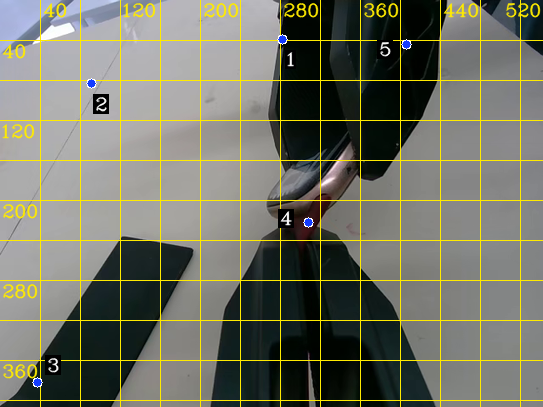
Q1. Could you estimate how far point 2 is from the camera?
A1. Around 44.2 centimetres.

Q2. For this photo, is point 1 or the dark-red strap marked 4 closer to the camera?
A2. The dark-red strap marked 4.

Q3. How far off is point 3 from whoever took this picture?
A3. Around 16.6 centimetres.

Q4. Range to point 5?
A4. Around 8.3 centimetres.

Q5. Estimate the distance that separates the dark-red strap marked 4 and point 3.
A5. Around 17.3 centimetres.

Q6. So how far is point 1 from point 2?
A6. Around 40.7 centimetres.

